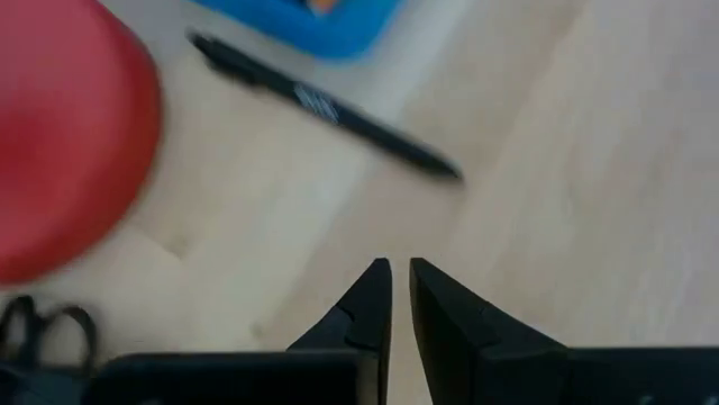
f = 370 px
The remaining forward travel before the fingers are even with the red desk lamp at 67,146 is 2.0 inches.
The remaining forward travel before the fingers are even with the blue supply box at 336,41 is 3.1 inches.
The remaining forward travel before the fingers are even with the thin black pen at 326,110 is 3.2 inches.
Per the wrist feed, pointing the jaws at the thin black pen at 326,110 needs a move up.
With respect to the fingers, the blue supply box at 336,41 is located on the left.
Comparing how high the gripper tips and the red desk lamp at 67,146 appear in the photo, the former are lower.
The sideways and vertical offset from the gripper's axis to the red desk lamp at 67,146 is 5.2 inches to the left and 1.1 inches up.
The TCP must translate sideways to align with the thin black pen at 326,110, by 1.1 inches to the left.
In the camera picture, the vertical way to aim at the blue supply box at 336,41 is up.
